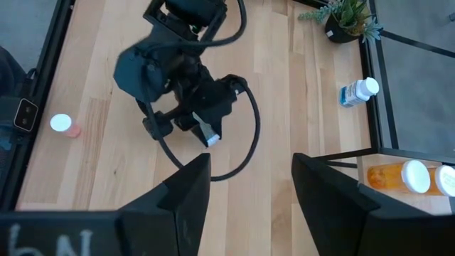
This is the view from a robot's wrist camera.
Q1. If the arm carries something sideways from the white cap seen at (x=414, y=171) to the pinkish bottle seen at (x=64, y=125), which direction does it move across the picture, left or right?
A1. left

Q2. Seen from the camera, which direction should I sweep my arm to get from the pinkish bottle seen at (x=64, y=125) over to the white cap seen at (x=414, y=171): left or right?
A2. right

